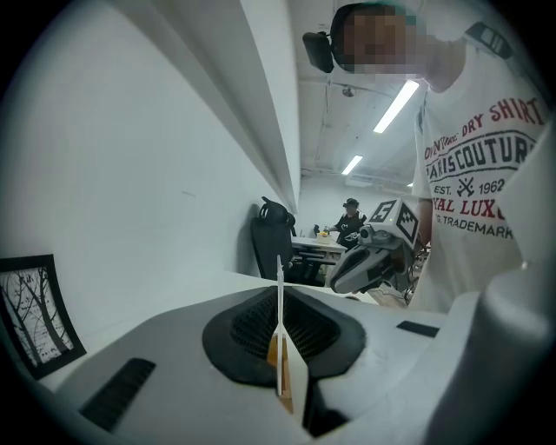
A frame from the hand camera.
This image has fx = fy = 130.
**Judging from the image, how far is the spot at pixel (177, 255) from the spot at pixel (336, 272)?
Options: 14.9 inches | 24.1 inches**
14.9 inches

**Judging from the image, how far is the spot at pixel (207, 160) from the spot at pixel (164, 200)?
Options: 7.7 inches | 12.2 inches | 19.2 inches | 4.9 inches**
7.7 inches

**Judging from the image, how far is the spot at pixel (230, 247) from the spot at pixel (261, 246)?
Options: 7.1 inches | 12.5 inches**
7.1 inches

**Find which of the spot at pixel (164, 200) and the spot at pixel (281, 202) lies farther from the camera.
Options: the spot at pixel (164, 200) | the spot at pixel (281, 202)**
the spot at pixel (281, 202)

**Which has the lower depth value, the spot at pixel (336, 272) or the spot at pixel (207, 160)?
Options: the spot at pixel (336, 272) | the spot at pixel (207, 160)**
the spot at pixel (336, 272)

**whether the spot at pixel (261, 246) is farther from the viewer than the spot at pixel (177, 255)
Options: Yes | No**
Yes

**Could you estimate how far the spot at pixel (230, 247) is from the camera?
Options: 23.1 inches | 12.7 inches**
23.1 inches

